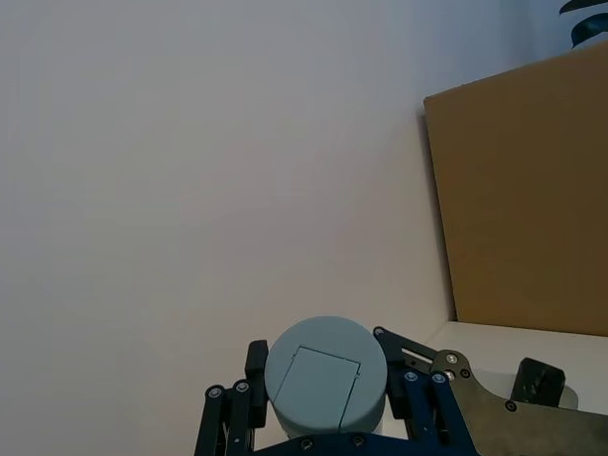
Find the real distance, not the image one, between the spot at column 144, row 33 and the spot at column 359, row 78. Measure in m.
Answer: Roughly 0.398 metres
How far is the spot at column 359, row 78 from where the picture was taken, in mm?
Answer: Roughly 709 millimetres
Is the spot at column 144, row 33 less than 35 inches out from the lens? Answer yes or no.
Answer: Yes
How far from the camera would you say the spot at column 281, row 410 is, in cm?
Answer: Roughly 16.6 centimetres
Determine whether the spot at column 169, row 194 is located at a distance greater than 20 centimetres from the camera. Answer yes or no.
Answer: Yes
